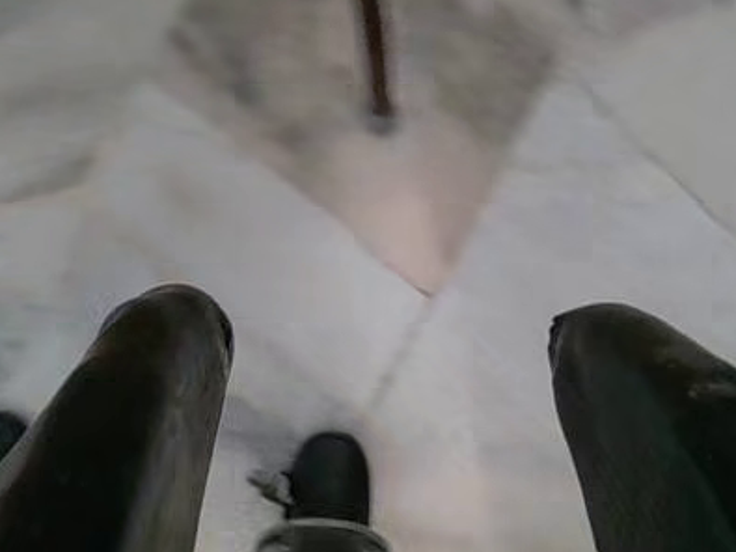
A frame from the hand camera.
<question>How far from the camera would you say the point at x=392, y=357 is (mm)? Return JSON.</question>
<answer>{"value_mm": 647}</answer>
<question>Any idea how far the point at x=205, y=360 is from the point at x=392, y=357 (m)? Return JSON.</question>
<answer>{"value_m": 0.560}</answer>
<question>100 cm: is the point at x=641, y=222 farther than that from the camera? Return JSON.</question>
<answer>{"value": false}</answer>
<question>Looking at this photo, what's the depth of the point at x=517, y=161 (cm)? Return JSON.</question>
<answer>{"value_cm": 66.2}</answer>
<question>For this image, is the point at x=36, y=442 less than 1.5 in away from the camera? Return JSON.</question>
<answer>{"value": false}</answer>
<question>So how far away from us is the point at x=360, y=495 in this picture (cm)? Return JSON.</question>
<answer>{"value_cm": 62.6}</answer>
